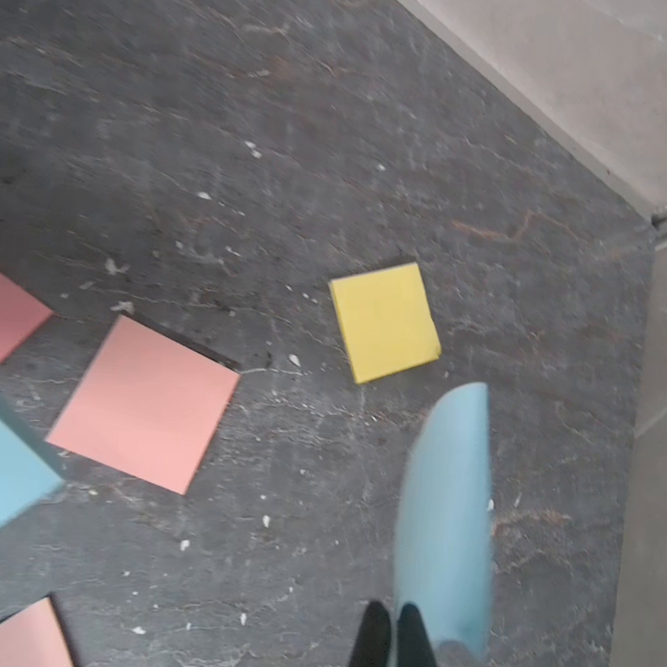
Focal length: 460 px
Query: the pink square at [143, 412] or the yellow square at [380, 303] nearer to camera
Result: The pink square is closer to the camera.
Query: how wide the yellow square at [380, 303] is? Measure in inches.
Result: About 3.0 inches, judging by the image.
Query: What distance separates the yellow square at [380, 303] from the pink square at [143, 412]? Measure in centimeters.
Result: Around 18.1 centimeters.
